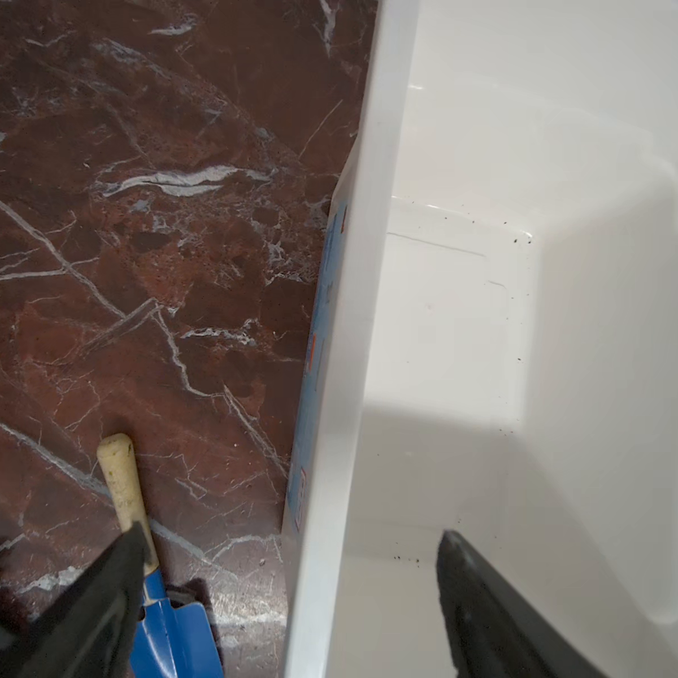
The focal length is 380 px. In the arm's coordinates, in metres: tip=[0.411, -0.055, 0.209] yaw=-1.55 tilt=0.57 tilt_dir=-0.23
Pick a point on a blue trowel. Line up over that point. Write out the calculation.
Blue trowel: at (173, 641)
Where the gripper would land: (244, 433)
Gap right in the picture ≈ -0.049 m
Gap up in the picture ≈ -0.133 m
Picture right, in the arm's axes = (cos(yaw), sin(yaw)) = (cos(-1.55), sin(-1.55)) = (0.021, -1.000)
Picture up, in the arm's axes = (-sin(yaw), cos(yaw)) = (1.000, 0.021)
Move = gap right × picture right + gap up × picture up = -0.049 × (0.021, -1.000) + (-0.133) × (1.000, 0.021) = (-0.134, 0.046) m
Target = tip + move = (0.411, -0.055) + (-0.134, 0.046) = (0.277, -0.009) m
Length of the move = √((-0.134)² + 0.046²) = 0.142 m
Lined up to begin with (within 0.02 m)? 0.142 ≥ 0.02, so no
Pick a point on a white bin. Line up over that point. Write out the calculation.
White bin: at (568, 387)
Where the gripper would land: (244, 433)
Gap right in the picture ≈ 0.234 m
Gap up in the picture ≈ 0.032 m
Picture right, in the arm's axes = (cos(yaw), sin(yaw)) = (cos(-1.55), sin(-1.55)) = (0.021, -1.000)
Picture up, in the arm's axes = (-sin(yaw), cos(yaw)) = (1.000, 0.021)
Move = gap right × picture right + gap up × picture up = 0.234 × (0.021, -1.000) + 0.032 × (1.000, 0.021) = (0.037, -0.233) m
Target = tip + move = (0.411, -0.055) + (0.037, -0.233) = (0.448, -0.288) m
Length of the move = √(0.037² + (-0.233)²) = 0.236 m
Lined up to begin with (within 0.02 m)? 0.236 ≥ 0.02, so no
